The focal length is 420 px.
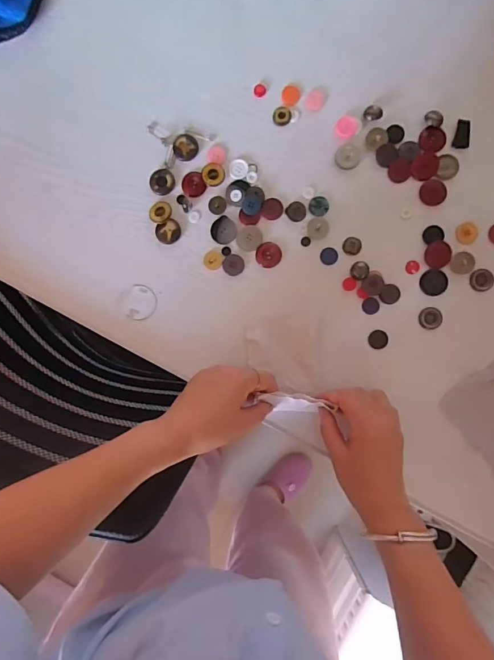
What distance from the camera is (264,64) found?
50.2cm

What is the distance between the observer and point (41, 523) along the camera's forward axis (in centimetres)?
27.6

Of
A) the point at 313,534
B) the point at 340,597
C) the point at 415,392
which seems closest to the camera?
the point at 415,392

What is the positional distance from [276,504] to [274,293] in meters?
0.792

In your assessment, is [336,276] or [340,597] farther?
[340,597]

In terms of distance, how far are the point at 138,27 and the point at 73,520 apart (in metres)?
0.543

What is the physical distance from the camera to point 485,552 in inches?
17.90

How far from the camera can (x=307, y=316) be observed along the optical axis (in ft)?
1.531

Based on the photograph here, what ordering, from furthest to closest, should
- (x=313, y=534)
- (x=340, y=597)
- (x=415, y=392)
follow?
(x=313, y=534) → (x=340, y=597) → (x=415, y=392)

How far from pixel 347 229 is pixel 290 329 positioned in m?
0.128

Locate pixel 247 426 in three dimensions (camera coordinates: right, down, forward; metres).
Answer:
(0.000, 0.096, 0.401)

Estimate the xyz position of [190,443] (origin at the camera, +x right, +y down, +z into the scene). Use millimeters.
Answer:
(-51, 102, 363)

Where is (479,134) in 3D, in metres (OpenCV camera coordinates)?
(0.251, -0.209, 0.487)

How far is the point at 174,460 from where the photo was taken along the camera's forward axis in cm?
35.8

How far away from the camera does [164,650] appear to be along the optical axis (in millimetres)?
282

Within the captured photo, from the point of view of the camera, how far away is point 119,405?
0.542 meters

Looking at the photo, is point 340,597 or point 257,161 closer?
point 257,161

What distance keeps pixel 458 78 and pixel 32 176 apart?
1.651ft

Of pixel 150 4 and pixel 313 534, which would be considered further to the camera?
pixel 313 534

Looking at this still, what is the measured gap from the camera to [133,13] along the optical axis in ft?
1.687

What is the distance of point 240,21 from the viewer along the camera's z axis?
510mm

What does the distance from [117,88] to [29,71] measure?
4.45 inches

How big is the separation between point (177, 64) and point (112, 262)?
243mm
